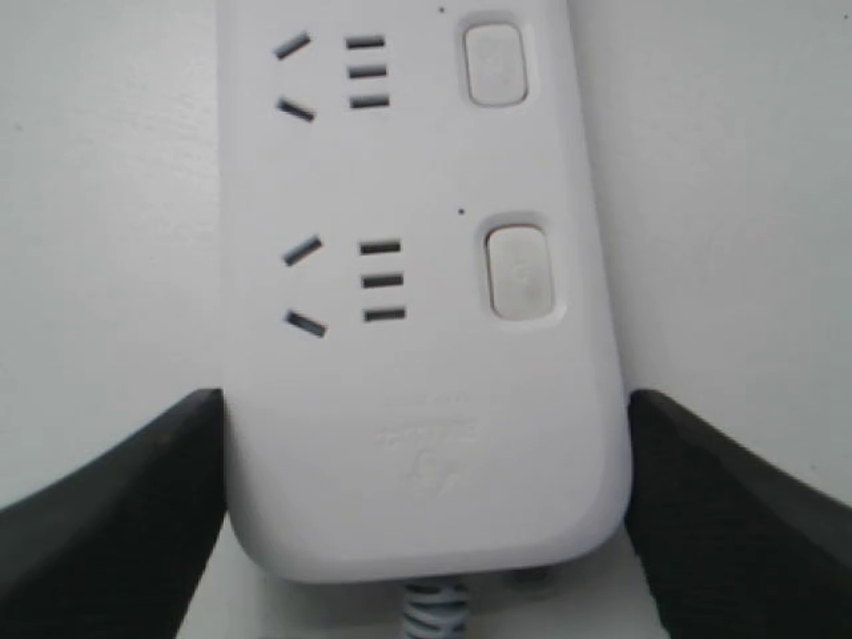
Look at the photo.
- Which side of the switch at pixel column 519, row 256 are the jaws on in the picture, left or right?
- Left.
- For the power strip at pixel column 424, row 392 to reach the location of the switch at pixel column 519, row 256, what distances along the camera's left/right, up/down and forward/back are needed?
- Right by 1.7 centimeters, up by 2.3 centimeters, forward by 0.5 centimeters.
